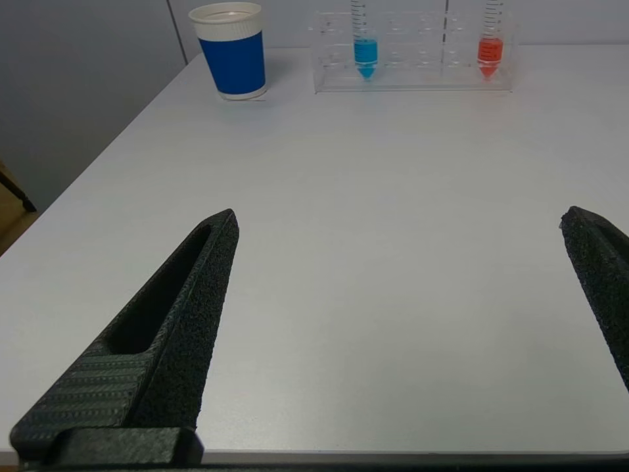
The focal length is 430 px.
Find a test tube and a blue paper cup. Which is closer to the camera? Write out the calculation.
Test tube: pixel (365, 45), depth: about 49.7 cm
Blue paper cup: pixel (228, 22), depth: about 44.7 cm
Compare the depths: 44.7 < 49.7
Closer to the camera: blue paper cup
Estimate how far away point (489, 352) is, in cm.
24.4
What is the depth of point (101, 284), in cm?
29.2
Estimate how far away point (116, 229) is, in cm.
33.6
